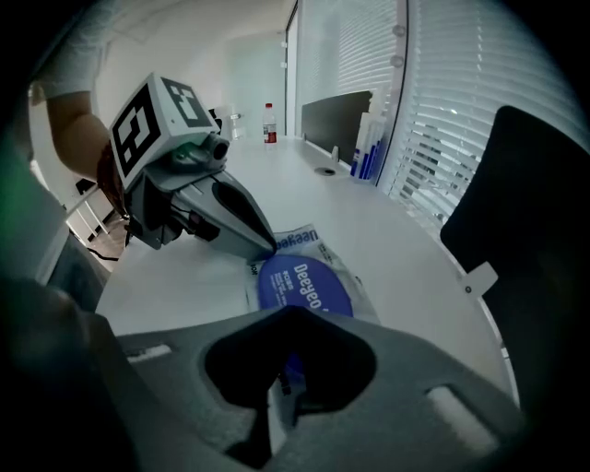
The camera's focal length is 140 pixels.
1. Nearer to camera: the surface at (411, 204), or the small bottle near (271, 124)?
surface at (411, 204)
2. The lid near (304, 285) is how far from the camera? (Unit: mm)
128
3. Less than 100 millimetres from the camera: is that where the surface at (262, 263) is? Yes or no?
No.
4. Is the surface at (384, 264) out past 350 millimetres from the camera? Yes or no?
No.
